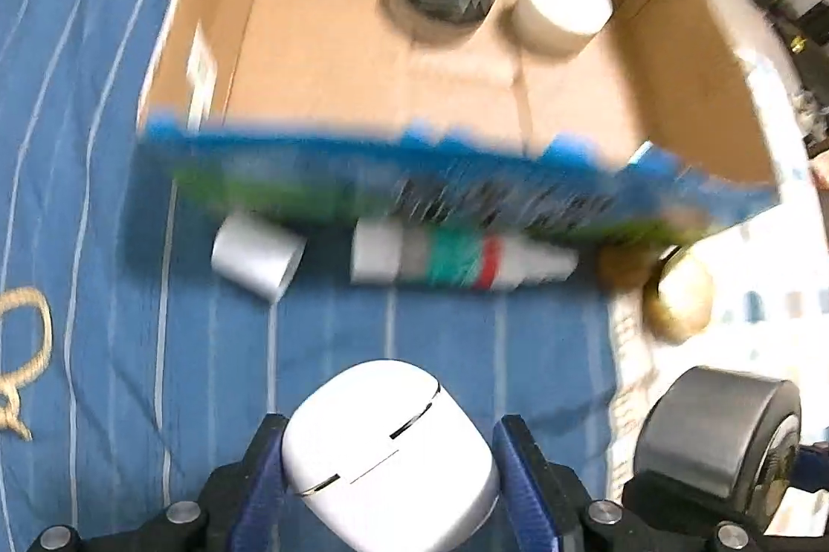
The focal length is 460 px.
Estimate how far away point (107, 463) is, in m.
0.24
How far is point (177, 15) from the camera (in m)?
0.17
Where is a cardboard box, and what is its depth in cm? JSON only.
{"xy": [694, 97], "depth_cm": 25.4}
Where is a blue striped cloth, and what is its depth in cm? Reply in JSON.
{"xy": [39, 216], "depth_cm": 25.0}
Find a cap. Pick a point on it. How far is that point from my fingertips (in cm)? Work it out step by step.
Where the fingertips would meet: at (390, 420), depth ~ 13.1 cm
Cap: at (259, 253), depth ~ 25.1 cm
Ahead = object depth - fingertip depth = 25.1 - 13.1 = 12.0 cm
Right of the fingertips ~ -7.5 cm
Down from the fingertips ~ -6.2 cm
Distance = sqrt(ahead**2 + right**2 + down**2) = sqrt(12.0**2 + (-7.5)**2 + (-6.2)**2) = 15.4 cm
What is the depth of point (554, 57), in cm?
32.7
